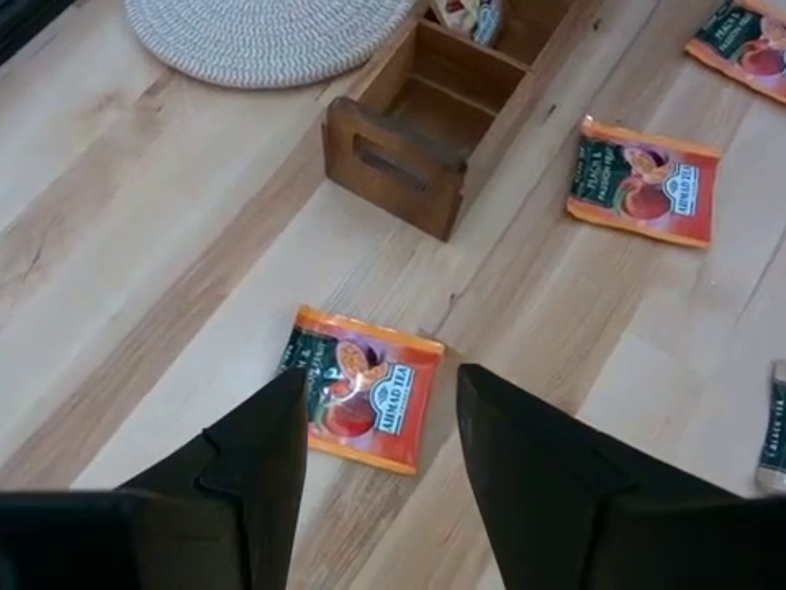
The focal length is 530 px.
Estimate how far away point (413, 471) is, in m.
0.241
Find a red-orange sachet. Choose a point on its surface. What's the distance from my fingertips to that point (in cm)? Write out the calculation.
Where the fingertips would meet: at (386, 392), depth ≈ 11.0 cm
Red-orange sachet: at (364, 390), depth ≈ 25.2 cm
Forward = object depth - fingertip depth = 25.2 - 11.0 = 14.2 cm
Right of the fingertips ≈ 0.3 cm
Down from the fingertips ≈ 2.4 cm
Total distance = √(forward² + right² + down²) = √(14.2² + 0.3² + 2.4²) = 14.4 cm
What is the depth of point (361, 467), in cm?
24.5
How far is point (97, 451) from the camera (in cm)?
25.2
